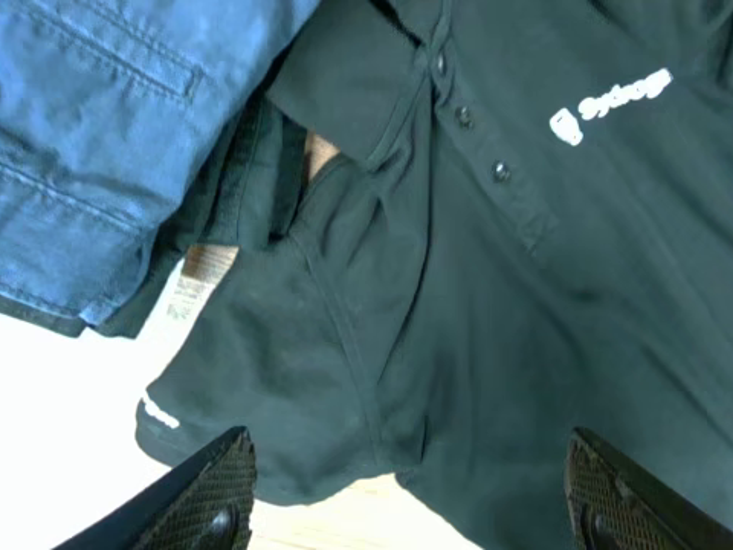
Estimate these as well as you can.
(1) To tow the white logo located at (649, 86) further from the centre of the photo, which side of it should the rope be tied to, left or right?
1. right
2. left
Solution: 1. right
(2) Which side, left or right, should the arm veer to deliberately nudge the white logo located at (649, 86)?
1. right
2. left
Solution: 1. right
